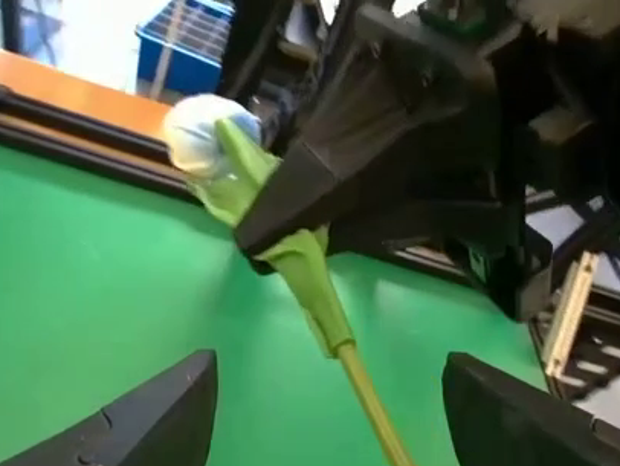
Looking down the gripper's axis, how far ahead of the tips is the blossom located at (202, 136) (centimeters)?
8.1
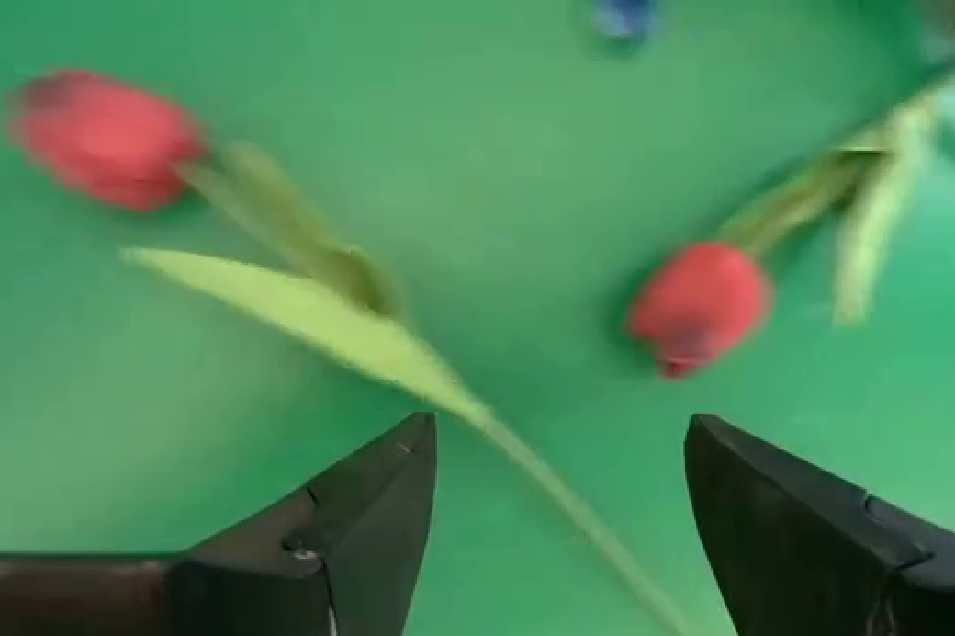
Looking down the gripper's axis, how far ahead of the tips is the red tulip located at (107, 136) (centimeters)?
6.8
